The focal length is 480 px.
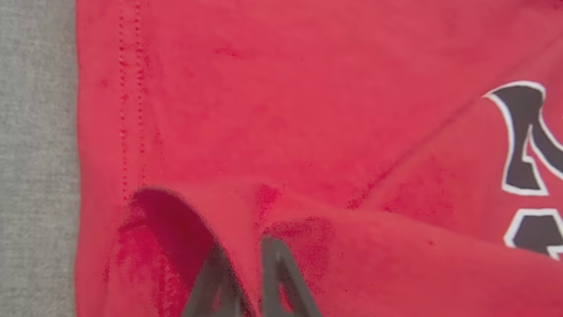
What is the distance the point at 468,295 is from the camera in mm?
124

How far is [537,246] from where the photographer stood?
0.543ft

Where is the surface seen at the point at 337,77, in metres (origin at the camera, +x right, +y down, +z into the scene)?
(0.020, -0.028, 0.178)

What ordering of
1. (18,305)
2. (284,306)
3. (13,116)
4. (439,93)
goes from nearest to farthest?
(284,306) → (18,305) → (13,116) → (439,93)

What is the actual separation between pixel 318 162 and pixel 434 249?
0.152 ft

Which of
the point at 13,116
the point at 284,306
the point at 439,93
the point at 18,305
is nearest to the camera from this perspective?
the point at 284,306

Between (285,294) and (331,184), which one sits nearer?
(285,294)

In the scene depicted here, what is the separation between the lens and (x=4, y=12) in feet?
0.49

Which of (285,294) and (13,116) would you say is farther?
(13,116)

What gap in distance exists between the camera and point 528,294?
13.3cm

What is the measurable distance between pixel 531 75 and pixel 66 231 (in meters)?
0.19

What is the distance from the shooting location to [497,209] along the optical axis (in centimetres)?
16.7

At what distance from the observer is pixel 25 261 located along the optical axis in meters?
0.11

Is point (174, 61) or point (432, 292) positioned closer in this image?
point (432, 292)

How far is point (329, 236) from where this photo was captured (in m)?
0.12

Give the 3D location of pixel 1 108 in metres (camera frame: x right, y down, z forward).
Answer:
(-0.078, -0.014, 0.132)

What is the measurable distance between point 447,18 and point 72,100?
16.1 centimetres

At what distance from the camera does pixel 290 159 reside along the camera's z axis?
150 millimetres

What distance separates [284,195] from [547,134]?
0.13m

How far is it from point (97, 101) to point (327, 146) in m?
0.07

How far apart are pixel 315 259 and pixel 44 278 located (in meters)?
0.07

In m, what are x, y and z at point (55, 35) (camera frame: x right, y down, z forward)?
(-0.070, -0.038, 0.152)

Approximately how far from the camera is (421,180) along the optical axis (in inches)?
6.10
